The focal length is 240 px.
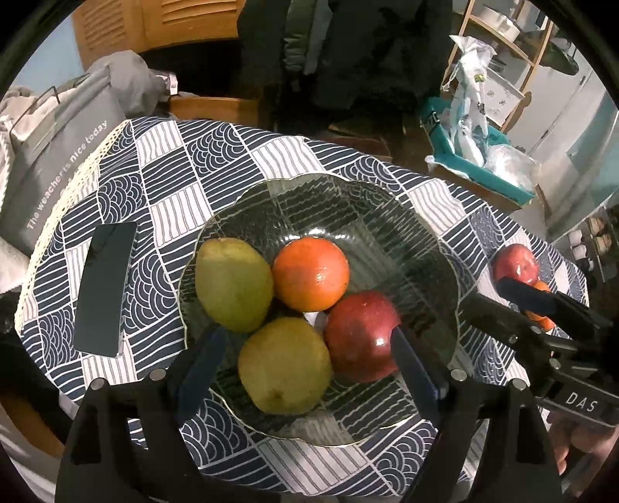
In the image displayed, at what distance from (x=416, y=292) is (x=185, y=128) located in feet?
1.228

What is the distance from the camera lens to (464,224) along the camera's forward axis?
26.5 centimetres

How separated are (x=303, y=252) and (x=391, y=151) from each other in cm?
60.3

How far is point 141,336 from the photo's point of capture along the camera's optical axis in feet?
0.603

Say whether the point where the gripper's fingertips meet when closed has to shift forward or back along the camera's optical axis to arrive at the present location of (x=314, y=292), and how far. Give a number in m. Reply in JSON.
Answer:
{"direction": "forward", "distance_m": 0.051}

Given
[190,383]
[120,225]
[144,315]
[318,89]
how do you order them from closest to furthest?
[190,383] → [144,315] → [120,225] → [318,89]

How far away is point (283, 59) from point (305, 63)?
0.173ft

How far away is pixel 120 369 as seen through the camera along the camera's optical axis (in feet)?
0.524

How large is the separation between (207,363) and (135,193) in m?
0.277

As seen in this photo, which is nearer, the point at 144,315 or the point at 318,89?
the point at 144,315

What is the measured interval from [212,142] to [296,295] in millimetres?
238

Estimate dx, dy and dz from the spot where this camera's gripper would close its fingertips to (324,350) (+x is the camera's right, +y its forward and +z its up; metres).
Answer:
(0.012, 0.027, -0.028)

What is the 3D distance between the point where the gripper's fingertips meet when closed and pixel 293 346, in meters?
0.029

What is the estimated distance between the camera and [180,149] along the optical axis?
0.269 m

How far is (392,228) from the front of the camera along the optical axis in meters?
0.244

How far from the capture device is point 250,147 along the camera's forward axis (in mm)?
272

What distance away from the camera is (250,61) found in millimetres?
376

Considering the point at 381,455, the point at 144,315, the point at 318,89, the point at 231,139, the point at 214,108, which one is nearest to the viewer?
the point at 381,455

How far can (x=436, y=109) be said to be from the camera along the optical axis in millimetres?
461

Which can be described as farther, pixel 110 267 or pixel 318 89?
pixel 318 89

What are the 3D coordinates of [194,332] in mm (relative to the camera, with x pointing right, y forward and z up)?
(-87, 161, -55)

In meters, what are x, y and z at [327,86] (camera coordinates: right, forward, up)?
(0.039, 0.383, 0.353)

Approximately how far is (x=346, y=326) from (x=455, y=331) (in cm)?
10.3

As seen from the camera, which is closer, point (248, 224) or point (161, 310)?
point (161, 310)

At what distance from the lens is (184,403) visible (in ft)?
0.204

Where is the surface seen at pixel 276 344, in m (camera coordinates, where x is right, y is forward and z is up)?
(-0.021, 0.149, -0.055)

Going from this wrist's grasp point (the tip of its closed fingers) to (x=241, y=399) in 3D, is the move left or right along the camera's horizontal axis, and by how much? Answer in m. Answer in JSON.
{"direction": "left", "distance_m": 0.049}
